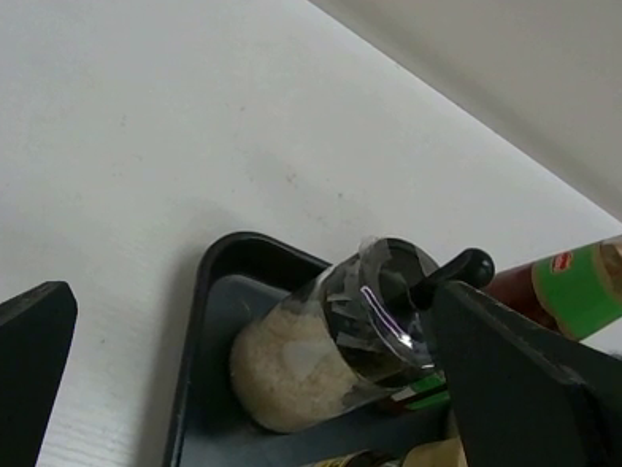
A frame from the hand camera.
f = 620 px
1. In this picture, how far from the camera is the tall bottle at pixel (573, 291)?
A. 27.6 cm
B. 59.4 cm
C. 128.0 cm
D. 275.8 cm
A.
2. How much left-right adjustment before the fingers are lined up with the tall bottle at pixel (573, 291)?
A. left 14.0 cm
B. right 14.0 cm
B.
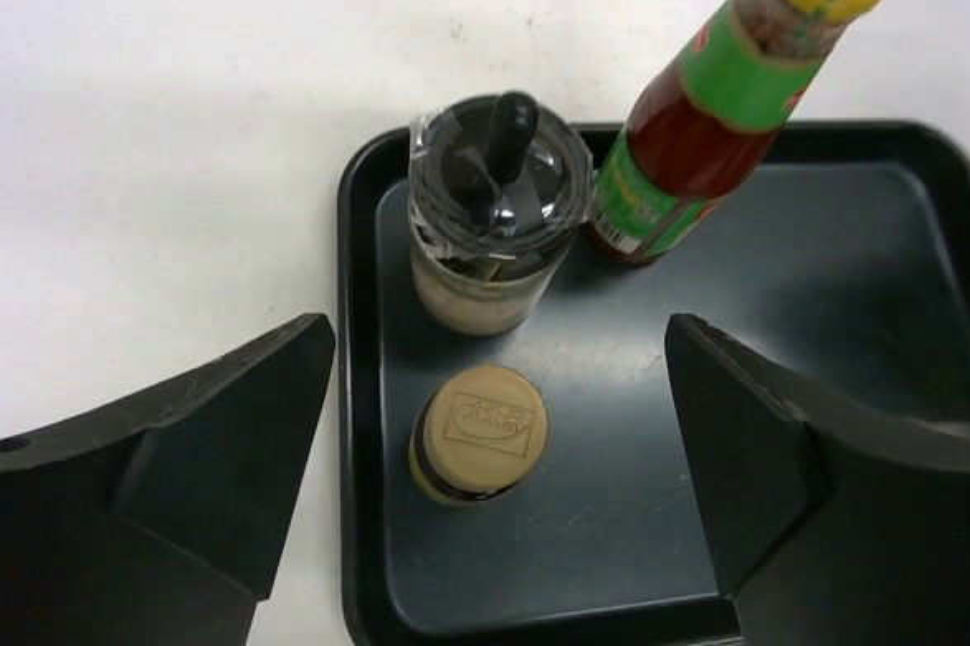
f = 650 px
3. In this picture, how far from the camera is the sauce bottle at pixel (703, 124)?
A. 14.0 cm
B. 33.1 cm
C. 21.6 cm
C.
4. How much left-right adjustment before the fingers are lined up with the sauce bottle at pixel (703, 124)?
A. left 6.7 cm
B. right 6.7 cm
B.
